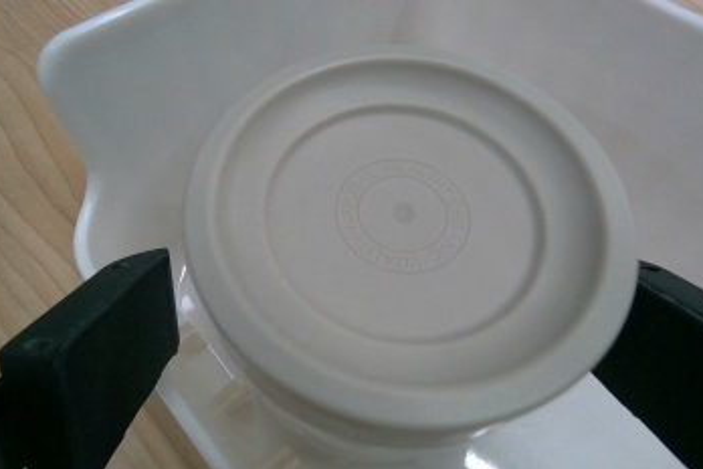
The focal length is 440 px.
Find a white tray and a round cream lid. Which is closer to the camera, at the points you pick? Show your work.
White tray: at (655, 75), depth ≈ 11.6 cm
Round cream lid: at (411, 247), depth ≈ 8.0 cm
Compare the depths: 8.0 < 11.6
Closer: round cream lid
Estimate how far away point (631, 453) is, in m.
0.14
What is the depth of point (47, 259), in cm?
17.2
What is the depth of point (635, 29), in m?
0.11
